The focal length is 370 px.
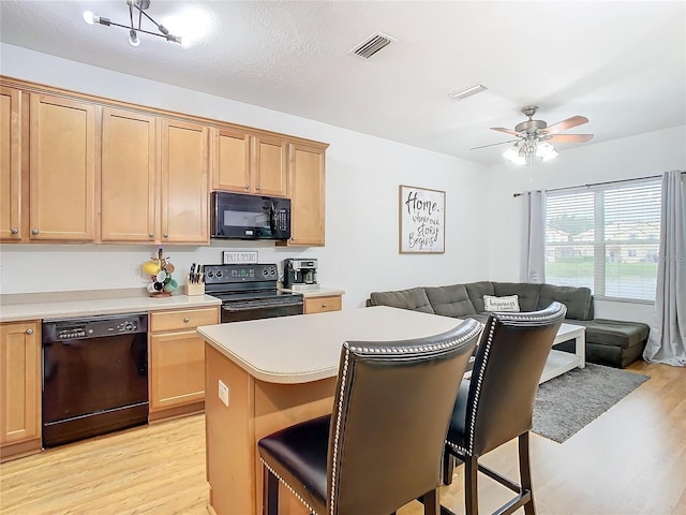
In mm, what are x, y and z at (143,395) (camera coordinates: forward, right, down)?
(2652, -1417, 976)

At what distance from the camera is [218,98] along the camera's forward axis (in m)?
3.43

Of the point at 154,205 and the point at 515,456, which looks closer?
the point at 515,456

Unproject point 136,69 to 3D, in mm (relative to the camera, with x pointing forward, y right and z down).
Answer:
(2895, -1596, -1455)

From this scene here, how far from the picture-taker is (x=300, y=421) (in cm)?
147

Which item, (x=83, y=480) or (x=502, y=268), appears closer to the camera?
(x=83, y=480)

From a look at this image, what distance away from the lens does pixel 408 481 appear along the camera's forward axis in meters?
1.10

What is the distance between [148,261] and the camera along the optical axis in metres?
3.10

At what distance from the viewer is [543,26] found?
230 centimetres

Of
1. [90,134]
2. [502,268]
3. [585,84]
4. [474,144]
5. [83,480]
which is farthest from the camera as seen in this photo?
[502,268]

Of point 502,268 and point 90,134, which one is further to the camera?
point 502,268

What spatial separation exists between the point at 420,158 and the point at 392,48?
2718mm

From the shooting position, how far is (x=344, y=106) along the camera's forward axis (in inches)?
143

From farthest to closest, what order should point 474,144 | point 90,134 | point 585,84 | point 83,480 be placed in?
point 474,144 > point 585,84 > point 90,134 > point 83,480

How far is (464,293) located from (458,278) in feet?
1.49

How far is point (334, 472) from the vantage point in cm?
98

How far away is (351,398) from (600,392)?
11.4 ft

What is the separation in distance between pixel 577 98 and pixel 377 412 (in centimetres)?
368

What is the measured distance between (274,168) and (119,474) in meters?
2.52

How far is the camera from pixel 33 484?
2049 millimetres

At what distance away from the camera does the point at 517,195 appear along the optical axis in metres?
5.75

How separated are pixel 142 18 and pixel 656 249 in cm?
559

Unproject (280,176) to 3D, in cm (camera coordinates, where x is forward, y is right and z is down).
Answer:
(347, -58, -75)
